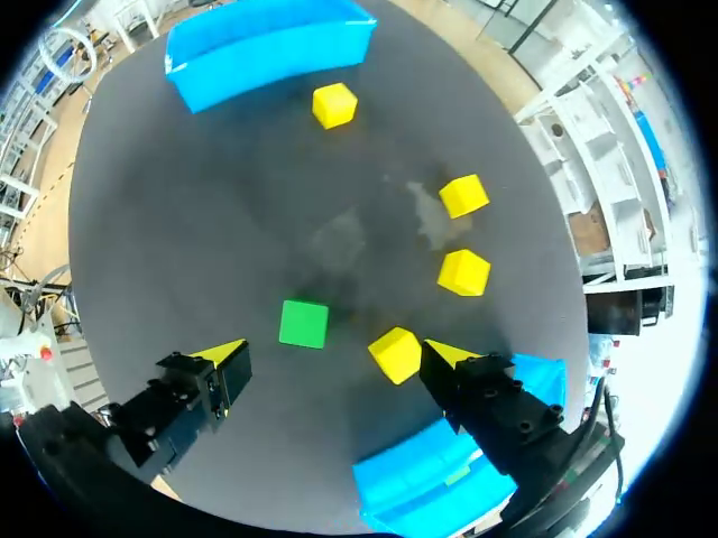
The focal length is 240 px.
Q1. How wide is the green cube at (304, 323), so I know how far to open the claw?
(A) 2.5 inches (B) 1.2 inches
A1. (B)

Q2. What depth does the camera see the green cube at (304, 323) at?
(A) 5.9 inches (B) 8.5 inches (C) 4.1 inches (D) 12.4 inches
A2. (A)

